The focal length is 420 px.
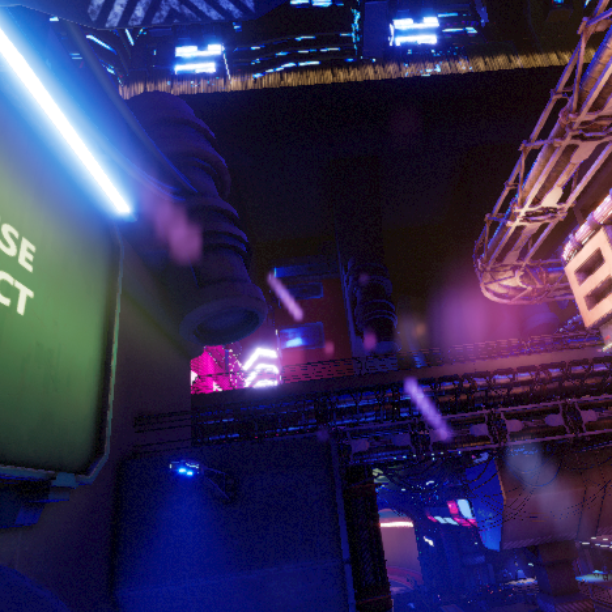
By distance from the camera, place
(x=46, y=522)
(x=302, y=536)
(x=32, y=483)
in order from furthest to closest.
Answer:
(x=302, y=536) > (x=46, y=522) > (x=32, y=483)

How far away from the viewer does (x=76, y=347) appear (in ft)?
25.8

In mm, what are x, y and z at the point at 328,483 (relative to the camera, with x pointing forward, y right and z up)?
(9285, 558, -4106)

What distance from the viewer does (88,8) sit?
376cm

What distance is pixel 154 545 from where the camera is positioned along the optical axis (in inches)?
356

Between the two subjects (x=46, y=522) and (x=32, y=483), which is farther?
(x=46, y=522)

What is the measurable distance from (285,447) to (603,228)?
54.1 ft

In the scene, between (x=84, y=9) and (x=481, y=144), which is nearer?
(x=84, y=9)

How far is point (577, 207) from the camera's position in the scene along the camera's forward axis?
23414 millimetres

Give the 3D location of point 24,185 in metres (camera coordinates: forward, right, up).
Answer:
(7.23, -4.34, 1.83)

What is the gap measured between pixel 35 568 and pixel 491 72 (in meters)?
89.5

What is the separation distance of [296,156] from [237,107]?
12194 millimetres

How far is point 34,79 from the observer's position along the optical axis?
273 inches

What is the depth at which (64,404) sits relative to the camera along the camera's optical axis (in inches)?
285

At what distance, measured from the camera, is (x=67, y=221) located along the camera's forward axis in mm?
8263

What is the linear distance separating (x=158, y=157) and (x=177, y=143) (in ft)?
11.7

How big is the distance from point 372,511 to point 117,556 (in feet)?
20.9

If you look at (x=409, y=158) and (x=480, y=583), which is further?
(x=409, y=158)

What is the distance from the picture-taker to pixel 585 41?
563 inches

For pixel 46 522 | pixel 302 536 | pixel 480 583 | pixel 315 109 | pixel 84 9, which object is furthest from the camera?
pixel 315 109

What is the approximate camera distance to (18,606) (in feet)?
23.6

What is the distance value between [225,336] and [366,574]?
7.95 meters

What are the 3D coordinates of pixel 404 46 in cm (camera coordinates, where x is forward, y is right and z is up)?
(8272, 1925, 4859)
